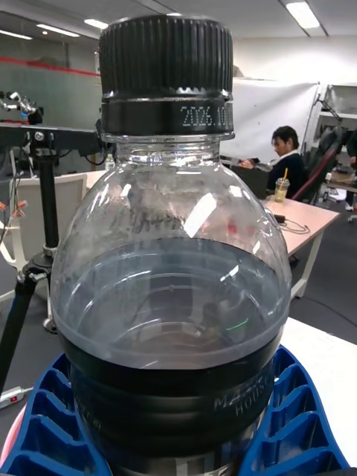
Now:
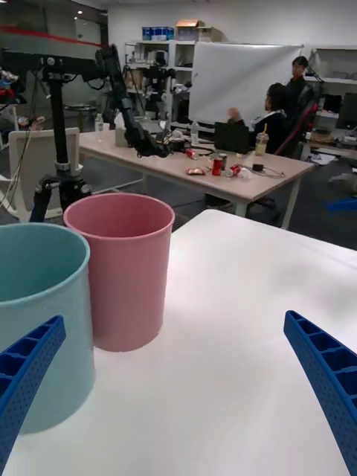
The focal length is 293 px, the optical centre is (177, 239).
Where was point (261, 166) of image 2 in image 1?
[283, 218]
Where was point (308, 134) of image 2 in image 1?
[328, 175]
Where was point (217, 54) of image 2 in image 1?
[232, 89]
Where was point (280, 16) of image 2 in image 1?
[295, 54]
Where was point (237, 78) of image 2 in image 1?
[252, 112]
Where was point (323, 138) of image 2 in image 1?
[345, 179]
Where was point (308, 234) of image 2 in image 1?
[329, 283]
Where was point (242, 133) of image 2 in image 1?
[260, 178]
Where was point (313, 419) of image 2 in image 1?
out of view
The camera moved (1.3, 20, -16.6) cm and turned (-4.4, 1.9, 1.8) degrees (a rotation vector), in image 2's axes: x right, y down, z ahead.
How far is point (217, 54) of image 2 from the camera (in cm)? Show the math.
In image 1: (232, 89)
Lens distortion: small
With the camera's turn undone = (232, 89) rotated by (4.4, -1.9, -1.8) degrees = (219, 59)
Disparity in y = 59 - 54 = 5 px, too small to triangulate
Depth by eye ≈ 564.9 cm
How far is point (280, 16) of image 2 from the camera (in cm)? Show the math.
In image 1: (295, 54)
Lens distortion: small
With the camera's turn undone = (295, 54) rotated by (4.4, -1.9, -1.8) degrees = (283, 20)
Disparity in y = 20 - 16 = 4 px, too small to triangulate
Depth by eye ≈ 541.2 cm
